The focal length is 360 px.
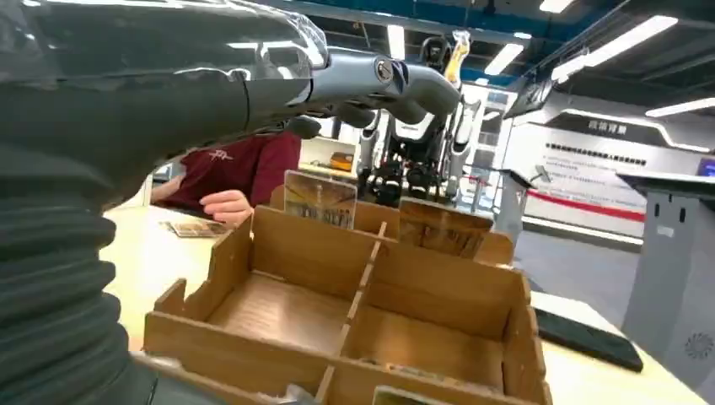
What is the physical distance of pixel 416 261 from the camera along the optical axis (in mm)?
245

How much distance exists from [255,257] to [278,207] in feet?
0.14

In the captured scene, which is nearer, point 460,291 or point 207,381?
point 207,381

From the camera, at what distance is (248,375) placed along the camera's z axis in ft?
0.57

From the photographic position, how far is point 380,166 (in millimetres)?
2105

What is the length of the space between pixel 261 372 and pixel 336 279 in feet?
0.32

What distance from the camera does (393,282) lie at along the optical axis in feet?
0.82

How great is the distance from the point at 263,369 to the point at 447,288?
0.13 m

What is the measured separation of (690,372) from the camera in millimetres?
1068

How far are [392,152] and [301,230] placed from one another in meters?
1.82

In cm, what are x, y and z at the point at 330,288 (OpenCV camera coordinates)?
(-2.3, 6.1, 26.3)

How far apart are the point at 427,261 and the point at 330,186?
0.271 ft

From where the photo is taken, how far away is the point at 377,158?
2.19 m

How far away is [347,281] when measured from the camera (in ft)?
0.85

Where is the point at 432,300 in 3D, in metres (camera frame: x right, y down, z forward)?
(0.048, 0.066, 0.246)

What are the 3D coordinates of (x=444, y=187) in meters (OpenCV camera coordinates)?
(0.456, -0.093, 2.022)

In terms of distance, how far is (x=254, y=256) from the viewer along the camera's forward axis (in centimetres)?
27.4

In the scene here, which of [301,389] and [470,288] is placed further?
[470,288]

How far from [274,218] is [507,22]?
3.77m

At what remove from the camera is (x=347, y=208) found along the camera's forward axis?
0.25m
